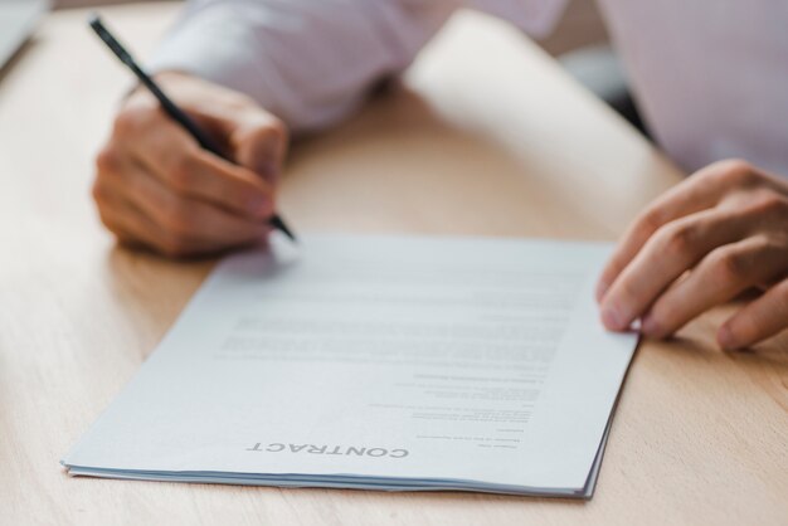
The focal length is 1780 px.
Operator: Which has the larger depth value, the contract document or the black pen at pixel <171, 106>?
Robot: The black pen.
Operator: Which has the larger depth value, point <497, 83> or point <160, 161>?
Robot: Point <497, 83>.
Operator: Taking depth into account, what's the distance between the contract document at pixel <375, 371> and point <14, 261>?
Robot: 0.209m.
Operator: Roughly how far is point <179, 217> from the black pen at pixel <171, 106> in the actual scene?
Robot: 0.054m.
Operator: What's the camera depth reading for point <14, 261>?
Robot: 0.811m.
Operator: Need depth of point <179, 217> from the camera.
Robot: 0.798m.
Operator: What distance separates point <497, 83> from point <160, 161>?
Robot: 0.242m.
